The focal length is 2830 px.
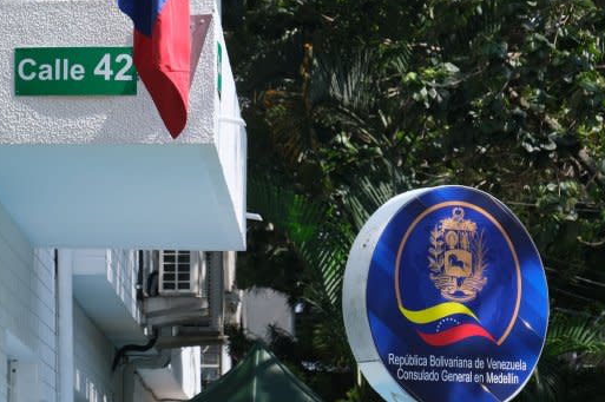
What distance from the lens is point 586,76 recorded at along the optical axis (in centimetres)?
2314

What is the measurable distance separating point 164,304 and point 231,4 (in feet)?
15.8

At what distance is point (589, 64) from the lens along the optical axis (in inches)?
939

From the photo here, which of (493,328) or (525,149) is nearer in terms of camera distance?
(493,328)

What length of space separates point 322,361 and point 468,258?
1633 cm

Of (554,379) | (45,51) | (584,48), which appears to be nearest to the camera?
(45,51)

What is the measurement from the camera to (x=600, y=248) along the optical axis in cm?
2786

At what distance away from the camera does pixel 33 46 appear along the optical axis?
44.7 feet

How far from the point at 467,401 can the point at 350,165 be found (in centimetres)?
1627

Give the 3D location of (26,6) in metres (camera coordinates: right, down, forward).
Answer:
(-1.33, -0.94, 13.64)

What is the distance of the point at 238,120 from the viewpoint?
53.8ft

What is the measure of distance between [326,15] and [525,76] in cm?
803

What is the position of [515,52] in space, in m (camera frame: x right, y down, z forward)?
(1.90, -1.32, 25.25)

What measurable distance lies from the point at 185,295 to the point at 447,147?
3.99 m

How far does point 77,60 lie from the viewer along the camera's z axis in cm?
1364

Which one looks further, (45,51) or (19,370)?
(19,370)

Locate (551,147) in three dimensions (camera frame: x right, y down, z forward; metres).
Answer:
(2.17, -0.46, 24.79)

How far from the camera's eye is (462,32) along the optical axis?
26.5 meters

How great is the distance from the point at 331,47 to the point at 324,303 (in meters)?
4.29

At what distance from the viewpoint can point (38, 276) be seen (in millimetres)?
18713

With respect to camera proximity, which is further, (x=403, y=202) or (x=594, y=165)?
(x=594, y=165)

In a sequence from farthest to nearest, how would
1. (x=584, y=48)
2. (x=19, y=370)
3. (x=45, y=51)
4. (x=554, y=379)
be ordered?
(x=554, y=379)
(x=584, y=48)
(x=19, y=370)
(x=45, y=51)

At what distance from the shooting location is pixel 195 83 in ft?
44.3
